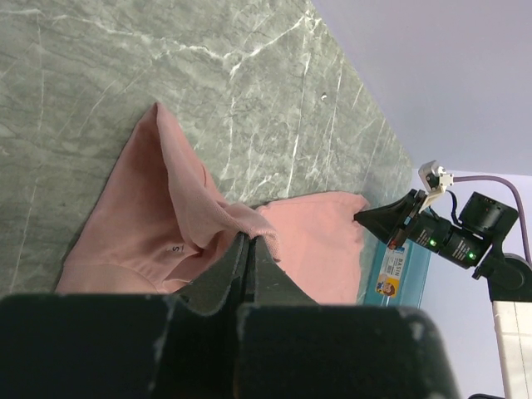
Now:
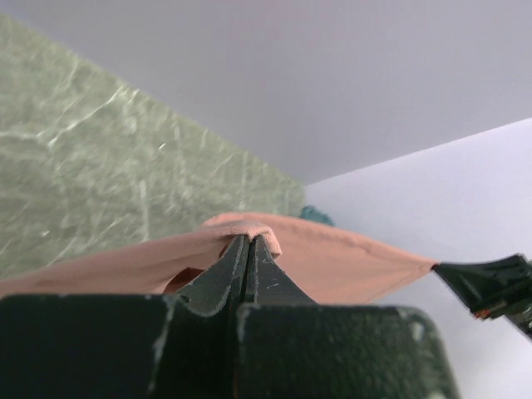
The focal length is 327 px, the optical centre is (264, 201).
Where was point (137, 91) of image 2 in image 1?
[319, 20]
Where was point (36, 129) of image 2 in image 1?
[225, 48]
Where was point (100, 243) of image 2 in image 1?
[247, 203]
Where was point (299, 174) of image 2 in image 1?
[419, 157]
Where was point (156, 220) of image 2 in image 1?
[297, 185]
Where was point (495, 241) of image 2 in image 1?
out of view
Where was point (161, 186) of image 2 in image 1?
[310, 146]
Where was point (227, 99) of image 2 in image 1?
[414, 59]
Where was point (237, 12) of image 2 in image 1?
out of view
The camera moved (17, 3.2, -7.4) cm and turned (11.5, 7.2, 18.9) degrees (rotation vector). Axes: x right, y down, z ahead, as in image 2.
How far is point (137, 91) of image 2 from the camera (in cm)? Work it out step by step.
Same point in image 1: (319, 20)
Lens distortion: small
With the camera's turn undone = (319, 20) rotated by (-11.5, -7.2, -18.9) degrees = (229, 97)
Parallax in x = 229 - 137 = 92 px
Pixels from centre = 229 - 264 = -35 px
Depth = (focal length × move right - pixels from centre × move ahead) / parallax = (327 × 17 - (-35) × (-7.4)) / 92 = (5559 - 259) / 92 = 5300 / 92 = 57.6 cm
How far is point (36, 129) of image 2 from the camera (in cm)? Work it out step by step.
Same point in image 1: (225, 48)
Lens distortion: small
With the camera's turn undone = (225, 48) rotated by (-11.5, -7.2, -18.9) degrees = (151, 144)
Parallax in x = 151 - 36 = 115 px
Pixels from centre = 151 - 264 = -113 px
Depth = (focal length × move right - pixels from centre × move ahead) / parallax = (327 × 17 - (-113) × (-7.4)) / 115 = (5559 - 836.2) / 115 = 4722.8 / 115 = 41.1 cm
